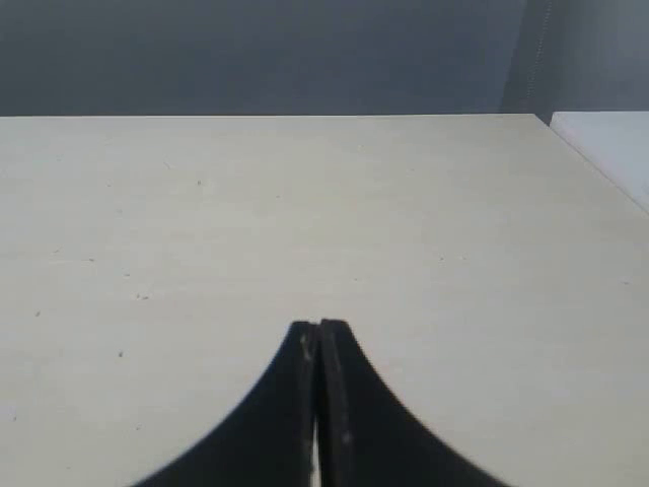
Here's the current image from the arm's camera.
Could you work out the distance between pixel (483, 302) and pixel (456, 209)? Answer in millimetres. No need to be exact. Say it as you would aloud.
one hundred thirty millimetres
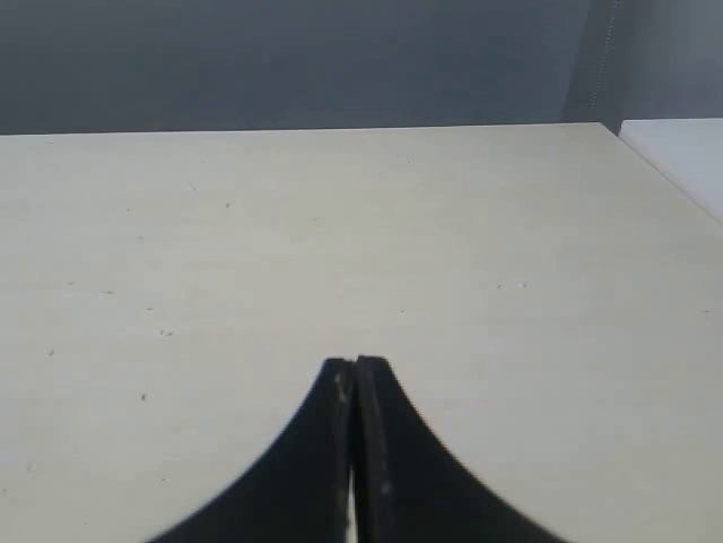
Could you work out the distance between pixel (34, 320) and pixel (533, 471)? Answer in millimetres. No need to be exact. Say it as you would aloud.
three hundred thirty-five millimetres
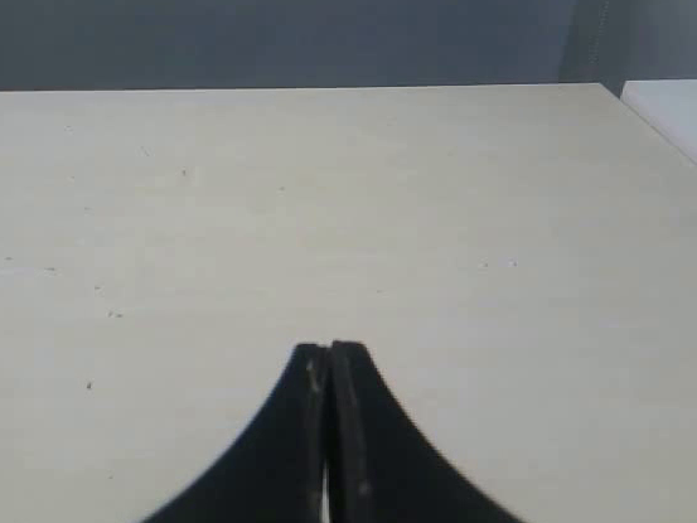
Could you work out the distance between pixel (189, 465) and pixel (611, 378)? Answer in millimetres. No need to be exact. Say it as you would aloud.
two hundred twenty-seven millimetres
